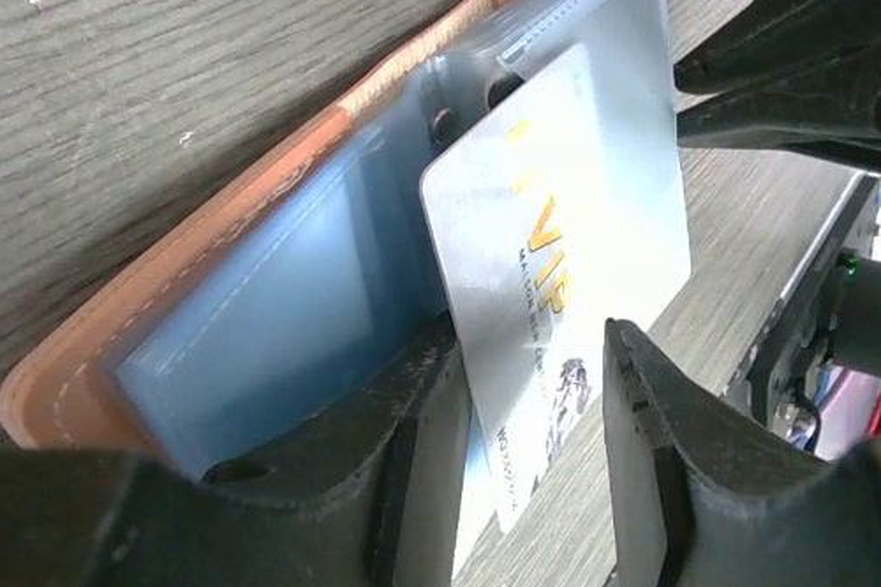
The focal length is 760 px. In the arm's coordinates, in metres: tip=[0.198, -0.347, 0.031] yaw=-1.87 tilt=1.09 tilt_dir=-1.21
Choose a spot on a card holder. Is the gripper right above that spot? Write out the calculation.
Card holder: at (249, 319)
Spot straight below the gripper: (533, 328)
Offset right in the image ≈ -0.056 m
Offset up in the image ≈ 0.019 m
Image right, in the arm's axes = (cos(yaw), sin(yaw)) = (cos(-1.87), sin(-1.87)) = (-0.295, -0.956)
Image up, in the arm's axes = (-sin(yaw), cos(yaw)) = (0.956, -0.295)
Move = offset right * image right + offset up * image up = -0.056 * (-0.295, -0.956) + 0.019 * (0.956, -0.295) = (0.035, 0.048) m
New position = tip + move = (0.198, -0.347) + (0.035, 0.048) = (0.233, -0.299) m
Distance to move = sqrt(0.035^2 + 0.048^2) = 0.059 m
Lined up (within 0.02 m)? 0.059 >= 0.02, so no
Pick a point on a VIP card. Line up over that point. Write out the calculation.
VIP card: at (555, 224)
Spot straight below the gripper: (533, 328)
Offset right in the image ≈ 0.005 m
Offset up in the image ≈ 0.020 m
Image right, in the arm's axes = (cos(yaw), sin(yaw)) = (cos(-1.87), sin(-1.87)) = (-0.295, -0.956)
Image up, in the arm's axes = (-sin(yaw), cos(yaw)) = (0.956, -0.295)
Move = offset right * image right + offset up * image up = 0.005 * (-0.295, -0.956) + 0.020 * (0.956, -0.295) = (0.018, -0.011) m
New position = tip + move = (0.198, -0.347) + (0.018, -0.011) = (0.216, -0.358) m
Distance to move = sqrt(0.018^2 + (-0.011)^2) = 0.021 m
Lined up before the move (within 0.02 m)? 0.021 >= 0.02, so no
